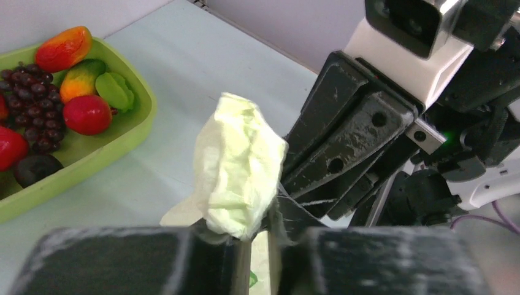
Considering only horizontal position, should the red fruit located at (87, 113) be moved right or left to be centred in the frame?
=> Right
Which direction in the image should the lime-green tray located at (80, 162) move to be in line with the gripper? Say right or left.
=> Right
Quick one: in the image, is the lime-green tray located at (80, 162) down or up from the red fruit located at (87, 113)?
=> Down
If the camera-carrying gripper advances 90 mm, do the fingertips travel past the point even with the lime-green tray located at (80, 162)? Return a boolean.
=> False
